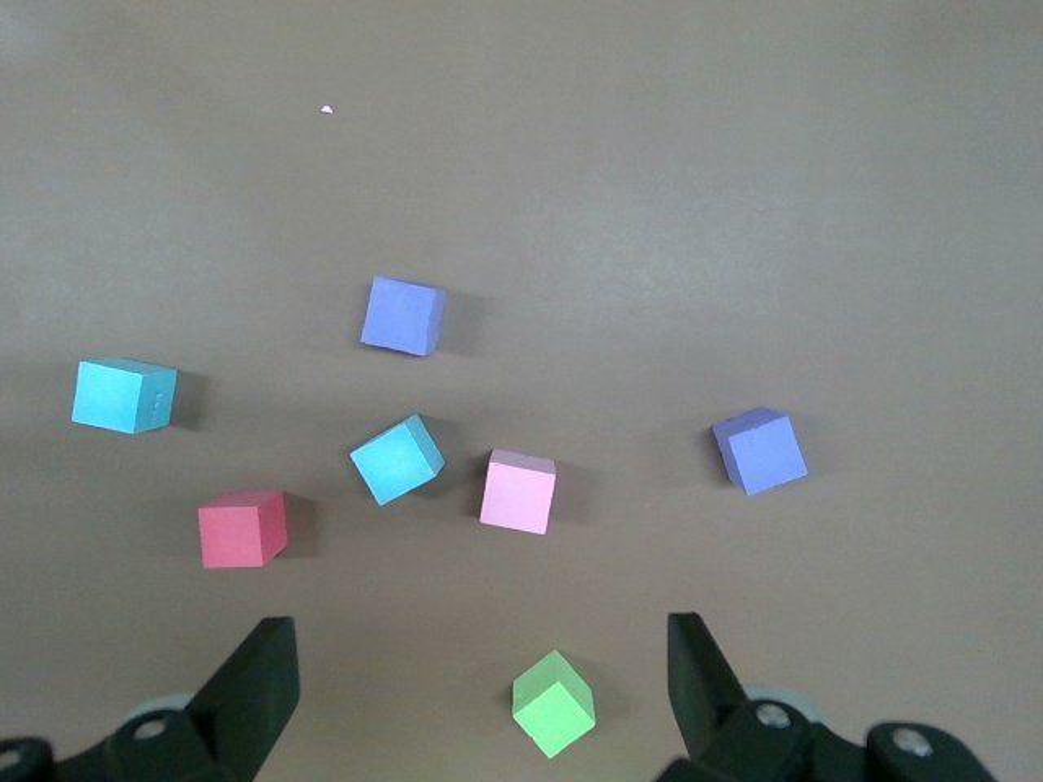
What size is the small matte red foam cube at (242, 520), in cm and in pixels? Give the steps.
Actual span ≈ 7.2 cm
Opposite edges: (241, 492), (245, 565)
Span in the image = √((245 − 241)² + (565 − 492)²) = 73 px
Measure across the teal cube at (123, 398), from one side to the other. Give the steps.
Actual span ≈ 6.7 cm
Opposite edges: (119, 430), (129, 361)
Span in the image = √((129 − 119)² + (430 − 361)²) = 70 px
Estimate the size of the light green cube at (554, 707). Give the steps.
Actual span ≈ 7.9 cm
Opposite edges: (528, 672), (578, 738)
Span in the image = √((578 − 528)² + (738 − 672)²) = 83 px
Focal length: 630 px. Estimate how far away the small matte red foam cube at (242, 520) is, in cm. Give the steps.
Depth = focal length × actual span / span in the image = 630 × 7.2 / 73 = 62.1 cm
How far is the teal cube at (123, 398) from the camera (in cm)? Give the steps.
Depth = focal length × actual span / span in the image = 630 × 6.7 / 70 = 60.3 cm
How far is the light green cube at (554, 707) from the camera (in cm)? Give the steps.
Depth = focal length × actual span / span in the image = 630 × 7.9 / 83 = 60.0 cm
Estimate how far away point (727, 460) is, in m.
0.61
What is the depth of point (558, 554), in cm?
65.5
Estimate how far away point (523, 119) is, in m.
0.60
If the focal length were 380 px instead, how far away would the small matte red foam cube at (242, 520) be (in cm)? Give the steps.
Depth = focal length × actual span / span in the image = 380 × 7.2 / 73 = 37.5 cm
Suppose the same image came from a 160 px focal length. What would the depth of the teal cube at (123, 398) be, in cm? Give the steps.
Depth = focal length × actual span / span in the image = 160 × 6.7 / 70 = 15.3 cm
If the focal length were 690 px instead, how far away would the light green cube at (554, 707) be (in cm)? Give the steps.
Depth = focal length × actual span / span in the image = 690 × 7.9 / 83 = 65.7 cm
